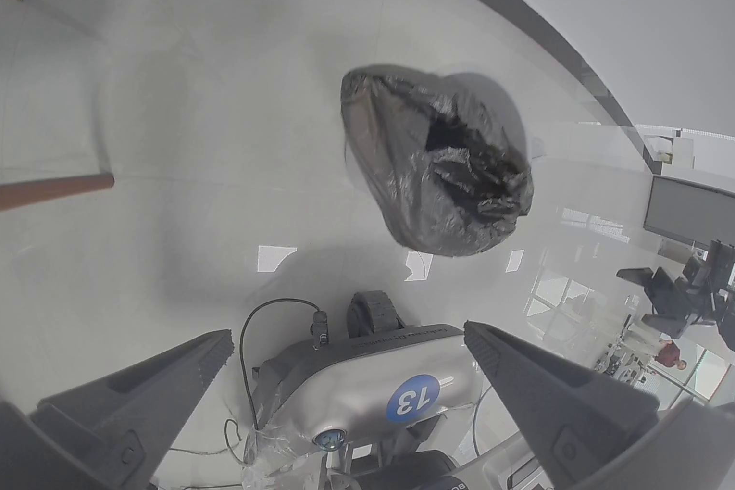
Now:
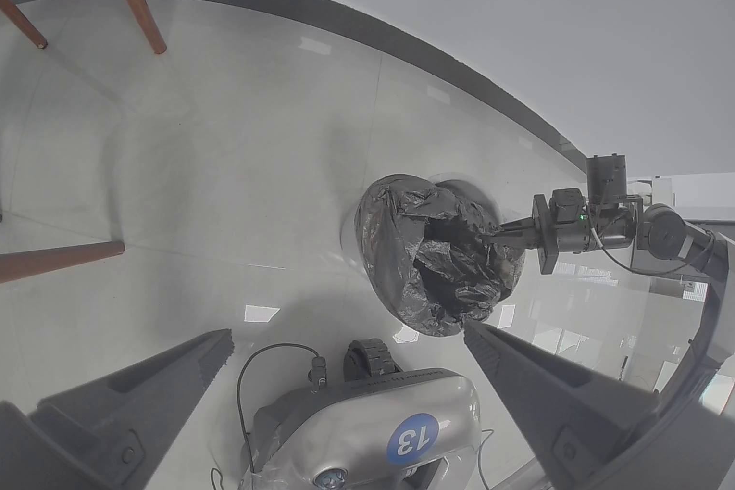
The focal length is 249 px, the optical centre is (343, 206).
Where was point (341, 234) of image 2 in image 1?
[345, 150]
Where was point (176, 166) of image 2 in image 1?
[162, 86]
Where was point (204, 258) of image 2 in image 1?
[197, 182]
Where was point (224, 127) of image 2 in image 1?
[211, 39]
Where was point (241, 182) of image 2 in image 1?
[232, 96]
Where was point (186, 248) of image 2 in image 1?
[178, 173]
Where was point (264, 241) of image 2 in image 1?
[260, 159]
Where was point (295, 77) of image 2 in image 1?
out of view
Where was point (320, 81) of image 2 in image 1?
out of view
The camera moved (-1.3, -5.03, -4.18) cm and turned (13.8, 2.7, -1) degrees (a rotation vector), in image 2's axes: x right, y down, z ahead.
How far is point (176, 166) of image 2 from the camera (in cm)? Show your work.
Same point in image 1: (162, 86)
Lens distortion: too large to triangulate
Estimated depth ~ 40.5 cm
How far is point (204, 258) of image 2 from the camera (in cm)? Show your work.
Same point in image 1: (197, 182)
Lens distortion: too large to triangulate
Estimated depth ~ 42.3 cm
